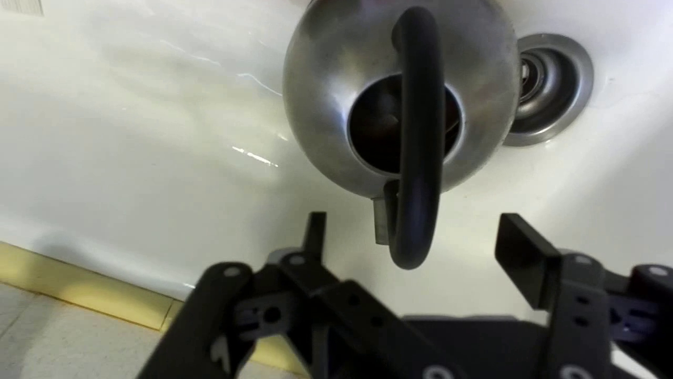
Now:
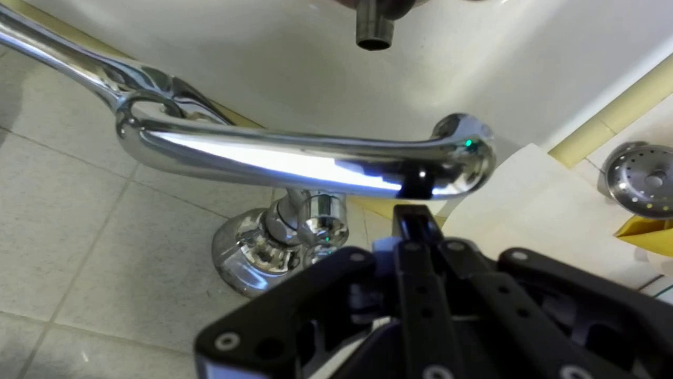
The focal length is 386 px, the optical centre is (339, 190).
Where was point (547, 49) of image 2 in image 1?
[621, 201]
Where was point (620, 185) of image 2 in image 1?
out of view
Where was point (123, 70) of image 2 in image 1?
out of view
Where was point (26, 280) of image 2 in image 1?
out of view
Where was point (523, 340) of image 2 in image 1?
on the gripper
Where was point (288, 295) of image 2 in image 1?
on the gripper
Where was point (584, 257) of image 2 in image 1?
out of view
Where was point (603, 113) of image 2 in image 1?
out of view
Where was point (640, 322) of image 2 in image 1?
on the gripper
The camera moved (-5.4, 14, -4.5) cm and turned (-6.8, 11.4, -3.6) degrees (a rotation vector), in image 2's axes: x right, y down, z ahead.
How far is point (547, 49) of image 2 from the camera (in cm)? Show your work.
In image 1: (621, 201)
Lens distortion: small
Corrected for the turn = (621, 201) rotated by (6.8, -11.4, 3.6) degrees = (517, 170)
Disparity in y = 170 - 49 = 121 px
Pixels from centre = 170 - 190 = -20 px
Depth = (focal length * move down - pixels from centre * move ahead) / disparity = (386 * 14 - (-20) * (-4.5)) / 121 = (5404 - 90) / 121 = 5314 / 121 = 43.9 cm
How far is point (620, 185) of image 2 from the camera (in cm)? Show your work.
In image 1: out of view, so can't triangulate
Estimated depth ≈ 40.3 cm
